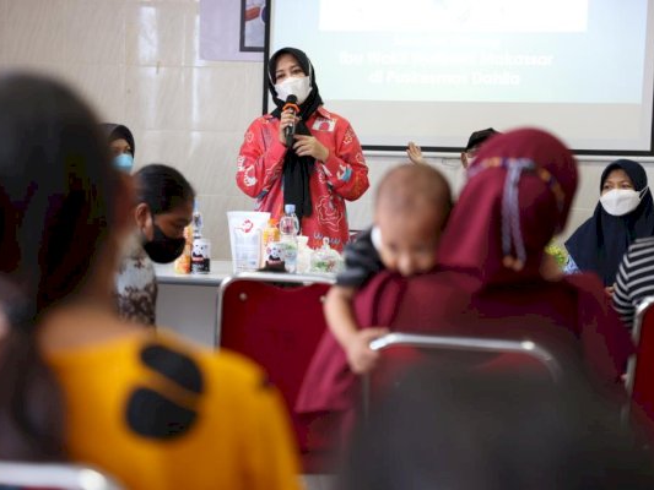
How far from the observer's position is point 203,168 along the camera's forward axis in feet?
16.3

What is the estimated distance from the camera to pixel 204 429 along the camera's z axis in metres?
0.68

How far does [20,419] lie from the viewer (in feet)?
2.12

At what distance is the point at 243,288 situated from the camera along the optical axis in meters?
1.83

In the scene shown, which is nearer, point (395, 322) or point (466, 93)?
point (395, 322)

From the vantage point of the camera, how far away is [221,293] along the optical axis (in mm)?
1818

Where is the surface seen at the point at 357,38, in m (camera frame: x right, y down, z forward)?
(0.17, -1.11, 4.68)

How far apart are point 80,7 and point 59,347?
475 centimetres

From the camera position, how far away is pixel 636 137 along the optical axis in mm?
4533

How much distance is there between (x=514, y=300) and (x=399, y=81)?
3.48 metres

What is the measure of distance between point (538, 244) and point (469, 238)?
0.11m

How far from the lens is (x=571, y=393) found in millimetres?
1114

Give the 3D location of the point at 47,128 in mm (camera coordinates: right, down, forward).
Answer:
(-213, -89, 658)

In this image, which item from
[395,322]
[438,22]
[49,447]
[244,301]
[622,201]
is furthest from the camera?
[438,22]

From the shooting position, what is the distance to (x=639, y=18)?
14.6 feet

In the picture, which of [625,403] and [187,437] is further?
[625,403]

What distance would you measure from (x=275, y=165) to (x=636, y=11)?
224 cm

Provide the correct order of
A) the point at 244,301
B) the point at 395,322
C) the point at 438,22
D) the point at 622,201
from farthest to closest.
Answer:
the point at 438,22
the point at 622,201
the point at 244,301
the point at 395,322

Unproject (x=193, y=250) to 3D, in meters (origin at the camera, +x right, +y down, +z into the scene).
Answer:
(-0.43, 0.02, 2.76)

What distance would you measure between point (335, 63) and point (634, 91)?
1.57 m

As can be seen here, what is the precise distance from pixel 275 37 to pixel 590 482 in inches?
162

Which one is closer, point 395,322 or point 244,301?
point 395,322

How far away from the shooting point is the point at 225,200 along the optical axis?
4947 millimetres
